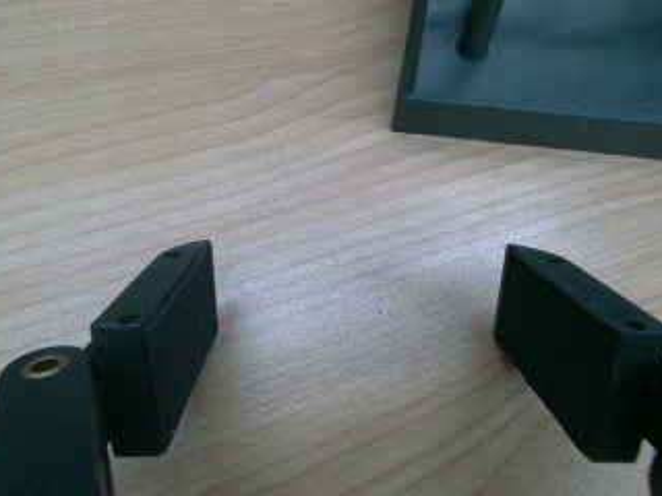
How much further away from here is the point at (563, 58) than the point at (272, 329)? Measure in inches. Round it. Digits only.

1

What's the range from the camera to the point at (212, 77)? Measure in inches. Round it. Digits only.

6

For this image, is the camera closer to the point at (373, 114) or not, when compared with the point at (110, 271)? (Y/N)

N

the depth at the point at (36, 201)? Measure in inches. Round it. Digits only.

5

The point at (431, 54) is how far from the camera? Measure in inches. Round it. Digits only.

5

